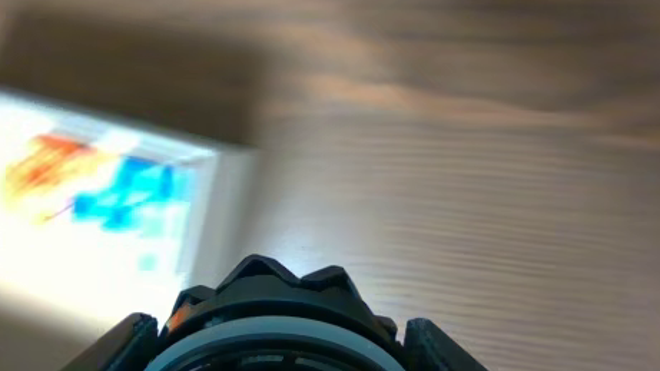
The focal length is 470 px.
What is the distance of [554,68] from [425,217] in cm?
10.3

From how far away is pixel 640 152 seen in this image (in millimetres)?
260

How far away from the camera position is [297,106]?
0.264m

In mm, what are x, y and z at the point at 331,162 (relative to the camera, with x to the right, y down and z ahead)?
(0, -13, 266)

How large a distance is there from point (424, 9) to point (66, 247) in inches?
9.97

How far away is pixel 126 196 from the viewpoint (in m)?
0.269

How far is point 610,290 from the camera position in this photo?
264 mm

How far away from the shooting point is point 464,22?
25.8 centimetres

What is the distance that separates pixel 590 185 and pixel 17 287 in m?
0.343

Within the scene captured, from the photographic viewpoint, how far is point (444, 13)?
0.848 ft

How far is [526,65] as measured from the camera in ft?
0.850

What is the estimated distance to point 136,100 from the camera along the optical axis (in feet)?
0.874

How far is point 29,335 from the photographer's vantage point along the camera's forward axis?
0.277 m

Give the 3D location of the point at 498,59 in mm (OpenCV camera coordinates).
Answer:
(89, -68, 259)

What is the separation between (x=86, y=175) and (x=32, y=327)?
106mm

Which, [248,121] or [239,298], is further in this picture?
[248,121]

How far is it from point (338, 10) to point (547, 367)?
227 mm

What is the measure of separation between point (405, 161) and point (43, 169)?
0.219m

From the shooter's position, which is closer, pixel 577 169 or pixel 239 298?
pixel 239 298

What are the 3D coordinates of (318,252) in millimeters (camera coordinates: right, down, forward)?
(-7, 39, 269)

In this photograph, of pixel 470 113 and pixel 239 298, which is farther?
pixel 470 113
